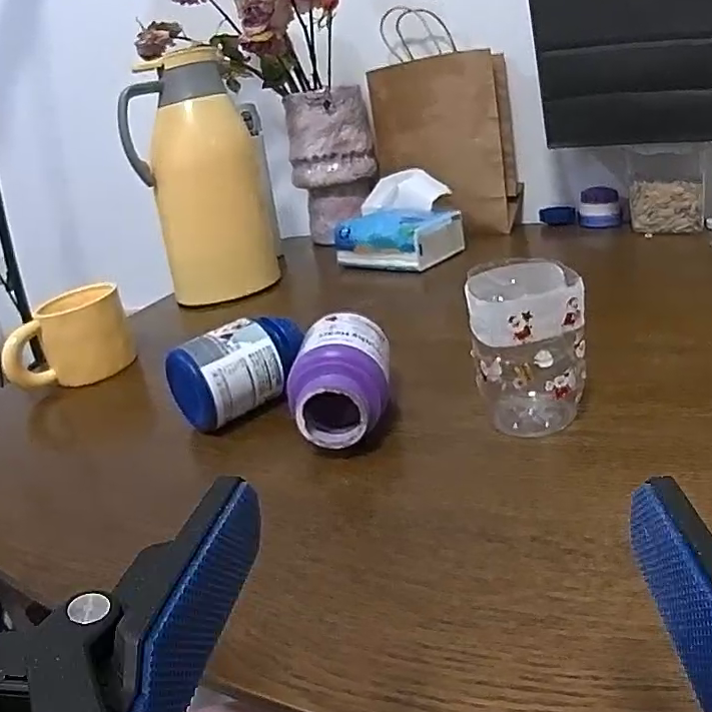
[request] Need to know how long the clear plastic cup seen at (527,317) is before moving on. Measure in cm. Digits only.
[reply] 10.8
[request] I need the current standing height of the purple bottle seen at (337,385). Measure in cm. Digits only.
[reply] 6.3
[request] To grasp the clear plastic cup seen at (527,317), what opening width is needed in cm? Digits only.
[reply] 6.5
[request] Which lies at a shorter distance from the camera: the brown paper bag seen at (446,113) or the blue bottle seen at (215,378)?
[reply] blue bottle
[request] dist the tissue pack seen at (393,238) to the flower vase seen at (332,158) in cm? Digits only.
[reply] 22.8
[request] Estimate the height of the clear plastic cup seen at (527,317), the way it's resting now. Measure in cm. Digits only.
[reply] 8.9
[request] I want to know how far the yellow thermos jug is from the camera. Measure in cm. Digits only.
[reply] 66.0
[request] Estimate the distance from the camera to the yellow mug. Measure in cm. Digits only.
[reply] 50.5
